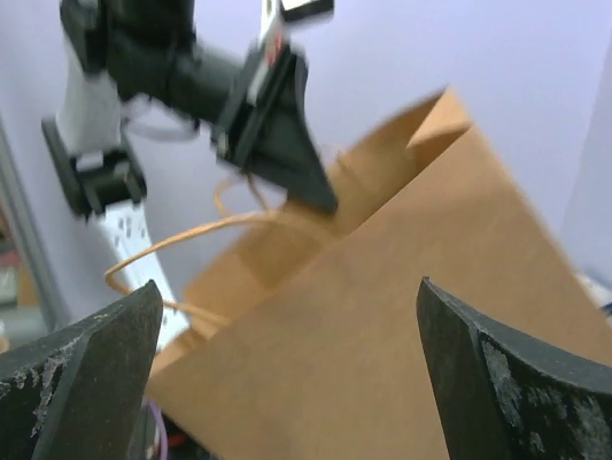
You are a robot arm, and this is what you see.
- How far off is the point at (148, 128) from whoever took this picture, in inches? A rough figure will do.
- around 28 inches
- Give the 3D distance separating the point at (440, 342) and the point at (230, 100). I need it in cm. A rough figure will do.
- around 25 centimetres
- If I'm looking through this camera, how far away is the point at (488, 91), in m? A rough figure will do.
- around 0.82 metres
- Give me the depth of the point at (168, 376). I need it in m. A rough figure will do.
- around 0.28 metres
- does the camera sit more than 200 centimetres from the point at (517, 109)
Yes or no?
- no
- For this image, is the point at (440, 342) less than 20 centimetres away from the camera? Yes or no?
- yes
